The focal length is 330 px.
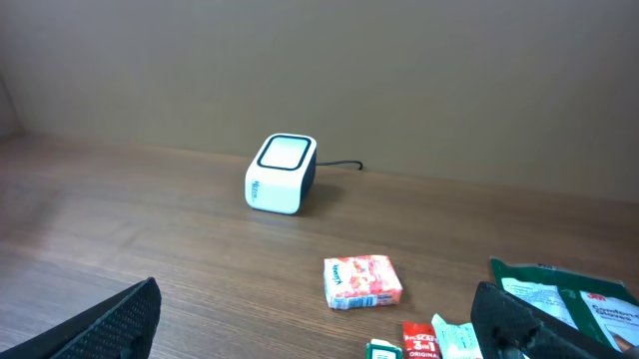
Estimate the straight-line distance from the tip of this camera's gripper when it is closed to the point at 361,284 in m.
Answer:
0.247

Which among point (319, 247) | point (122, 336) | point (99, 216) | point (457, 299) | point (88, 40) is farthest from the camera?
point (88, 40)

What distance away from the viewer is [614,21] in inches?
17.65

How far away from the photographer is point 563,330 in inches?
2.59

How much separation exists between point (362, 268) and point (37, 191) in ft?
1.884

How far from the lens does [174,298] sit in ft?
1.112

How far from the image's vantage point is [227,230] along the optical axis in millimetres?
451

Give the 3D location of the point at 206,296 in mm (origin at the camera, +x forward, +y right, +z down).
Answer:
(342, -117, 125)

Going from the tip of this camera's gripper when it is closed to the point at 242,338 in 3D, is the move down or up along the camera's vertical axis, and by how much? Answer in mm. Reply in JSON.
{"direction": "down", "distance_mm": 113}

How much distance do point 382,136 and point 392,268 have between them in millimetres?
295

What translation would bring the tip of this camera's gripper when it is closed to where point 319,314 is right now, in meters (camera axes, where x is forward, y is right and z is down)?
(0.228, 0.003, 0.101)

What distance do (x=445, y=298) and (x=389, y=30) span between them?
416 mm

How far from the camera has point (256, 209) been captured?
0.505 m

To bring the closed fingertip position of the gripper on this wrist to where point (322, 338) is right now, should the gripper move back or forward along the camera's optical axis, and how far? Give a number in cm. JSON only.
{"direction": "forward", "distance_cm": 20.3}

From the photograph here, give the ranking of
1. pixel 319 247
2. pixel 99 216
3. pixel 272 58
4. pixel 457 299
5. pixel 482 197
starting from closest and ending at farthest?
pixel 457 299 < pixel 319 247 < pixel 99 216 < pixel 482 197 < pixel 272 58

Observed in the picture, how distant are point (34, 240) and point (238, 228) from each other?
10.53 inches

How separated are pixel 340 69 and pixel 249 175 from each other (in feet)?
0.834

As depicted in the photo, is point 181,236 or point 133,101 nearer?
point 181,236

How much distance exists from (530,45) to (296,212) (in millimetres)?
437

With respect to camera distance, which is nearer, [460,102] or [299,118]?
[460,102]

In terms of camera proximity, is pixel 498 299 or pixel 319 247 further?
pixel 319 247

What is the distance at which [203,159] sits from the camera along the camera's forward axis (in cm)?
69.3

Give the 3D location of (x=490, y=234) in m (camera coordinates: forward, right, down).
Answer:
(0.449, 0.243, 0.078)

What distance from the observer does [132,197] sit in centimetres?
53.6

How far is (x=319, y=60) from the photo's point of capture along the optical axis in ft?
1.903

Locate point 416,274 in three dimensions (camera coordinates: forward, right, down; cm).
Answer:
(37.5, 11.7, 11.1)

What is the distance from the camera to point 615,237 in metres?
0.445
